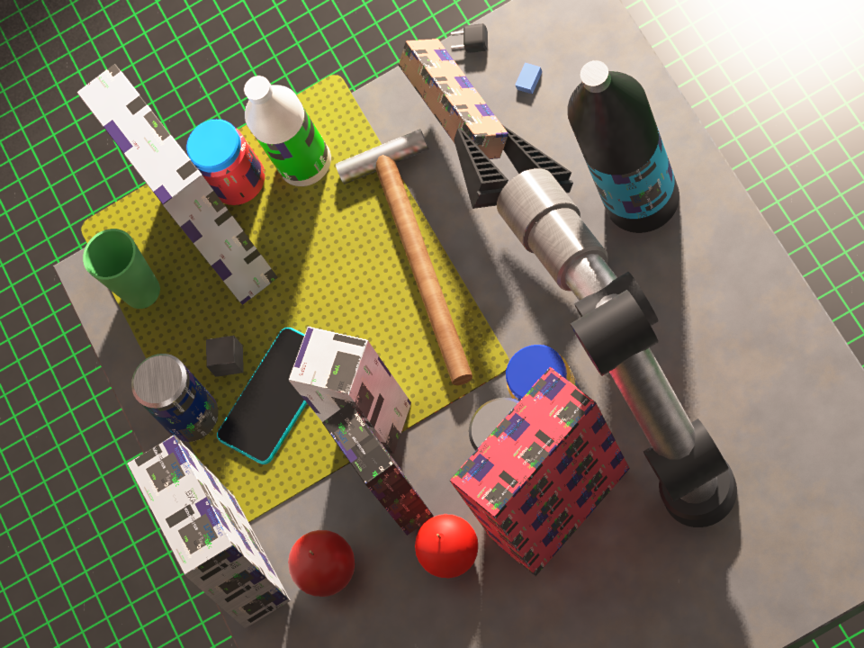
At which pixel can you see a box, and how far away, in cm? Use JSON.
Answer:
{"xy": [451, 95], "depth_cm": 286.4}

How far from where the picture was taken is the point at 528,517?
2.619m

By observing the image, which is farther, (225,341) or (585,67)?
(225,341)

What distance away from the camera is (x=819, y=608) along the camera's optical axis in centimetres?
264.7

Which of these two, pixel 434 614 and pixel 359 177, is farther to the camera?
pixel 359 177

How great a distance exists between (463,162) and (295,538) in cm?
46.9

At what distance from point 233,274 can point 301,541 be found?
13.41 inches

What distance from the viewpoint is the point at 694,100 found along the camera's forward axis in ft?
11.863

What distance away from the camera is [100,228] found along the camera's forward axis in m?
3.041

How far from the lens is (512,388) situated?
271.7 cm

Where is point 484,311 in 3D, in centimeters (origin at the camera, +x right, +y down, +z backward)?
(6.1, -1.4, -287.6)

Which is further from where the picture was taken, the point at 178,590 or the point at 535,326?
the point at 178,590

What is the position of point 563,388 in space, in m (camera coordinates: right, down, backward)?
(0.138, 0.067, -2.584)

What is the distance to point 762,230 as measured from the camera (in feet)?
9.287

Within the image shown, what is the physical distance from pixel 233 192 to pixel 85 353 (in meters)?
0.807

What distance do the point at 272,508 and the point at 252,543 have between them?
8.4cm

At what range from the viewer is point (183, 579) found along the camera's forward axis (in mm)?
3520

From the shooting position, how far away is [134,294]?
293.8cm
